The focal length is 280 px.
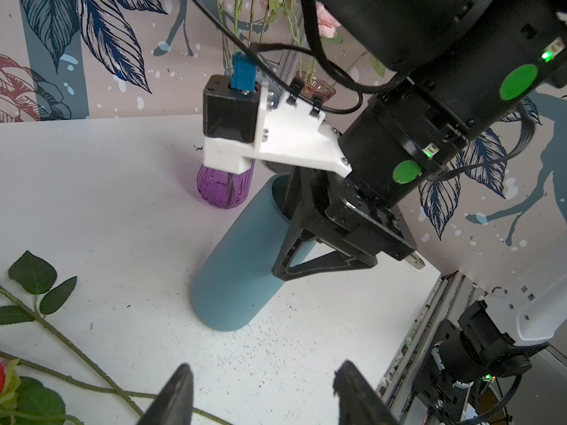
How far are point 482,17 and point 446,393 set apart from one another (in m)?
0.490

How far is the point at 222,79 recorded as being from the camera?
0.527ft

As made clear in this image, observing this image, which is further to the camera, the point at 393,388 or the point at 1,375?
the point at 393,388

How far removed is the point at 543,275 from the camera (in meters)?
0.346

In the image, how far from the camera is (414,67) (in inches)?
5.49

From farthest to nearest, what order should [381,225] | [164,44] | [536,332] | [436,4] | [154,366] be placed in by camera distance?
[164,44]
[536,332]
[154,366]
[381,225]
[436,4]

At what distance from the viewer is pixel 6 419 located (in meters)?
0.223

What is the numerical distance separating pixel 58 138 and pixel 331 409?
0.626m

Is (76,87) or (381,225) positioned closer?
(381,225)

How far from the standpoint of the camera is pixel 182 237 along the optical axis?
0.455 meters

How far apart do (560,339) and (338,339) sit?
56.8cm

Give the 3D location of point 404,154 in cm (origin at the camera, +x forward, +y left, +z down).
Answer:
(16.2, -6.8, -3.0)

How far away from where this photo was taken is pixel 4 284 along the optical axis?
303mm

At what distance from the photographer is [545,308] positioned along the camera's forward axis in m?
0.350

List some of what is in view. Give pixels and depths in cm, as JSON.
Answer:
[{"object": "counter", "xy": [85, 168], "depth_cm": 47.1}, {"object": "blue vase", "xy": [234, 283], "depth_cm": 30.9}]

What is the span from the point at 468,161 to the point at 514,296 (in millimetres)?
374

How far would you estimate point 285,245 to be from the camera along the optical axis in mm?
202

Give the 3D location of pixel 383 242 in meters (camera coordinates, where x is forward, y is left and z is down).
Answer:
(0.168, -0.058, 0.017)
